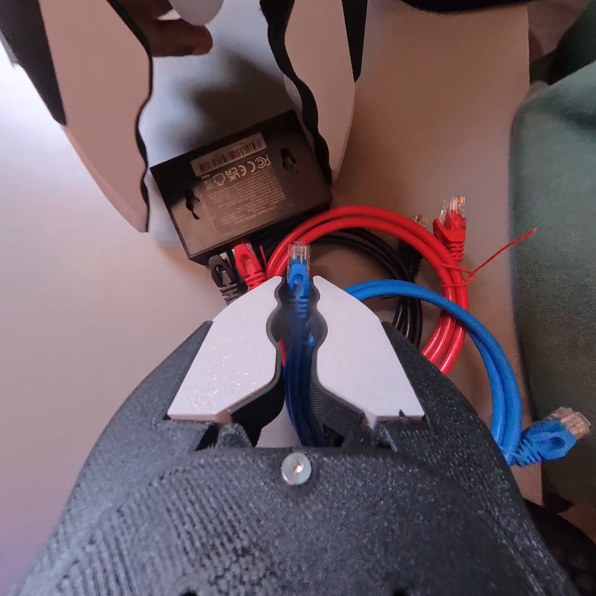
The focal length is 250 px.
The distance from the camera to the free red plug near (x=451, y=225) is 15.0 cm.
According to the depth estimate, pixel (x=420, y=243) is 14.7 cm from the camera.
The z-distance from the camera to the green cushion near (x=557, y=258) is 16.7 cm.
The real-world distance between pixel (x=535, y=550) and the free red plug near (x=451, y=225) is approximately 14.7 cm.
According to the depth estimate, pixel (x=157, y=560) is 3.9 cm from the camera.
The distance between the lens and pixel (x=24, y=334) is 13.6 cm.
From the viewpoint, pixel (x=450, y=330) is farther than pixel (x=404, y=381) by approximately 7.3 cm.
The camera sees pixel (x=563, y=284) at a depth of 16.6 cm.
